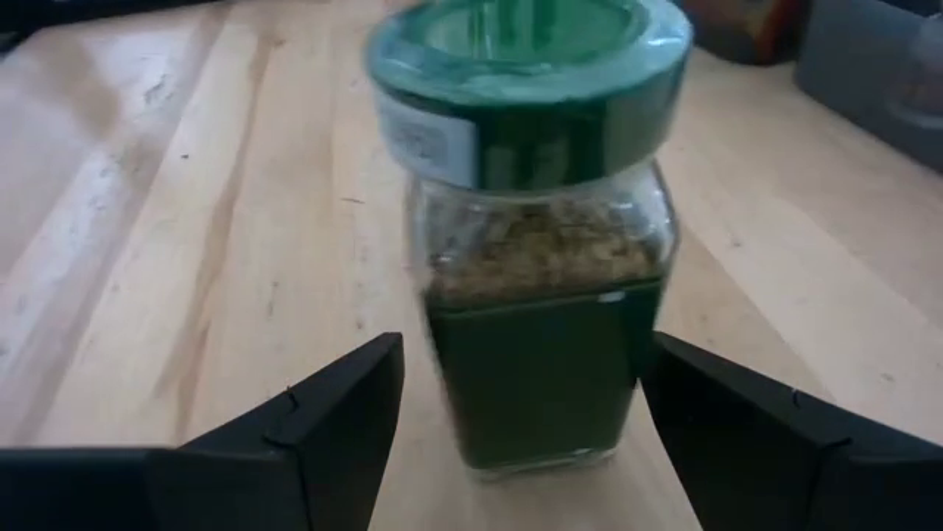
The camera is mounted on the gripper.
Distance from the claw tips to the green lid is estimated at 65 millimetres.
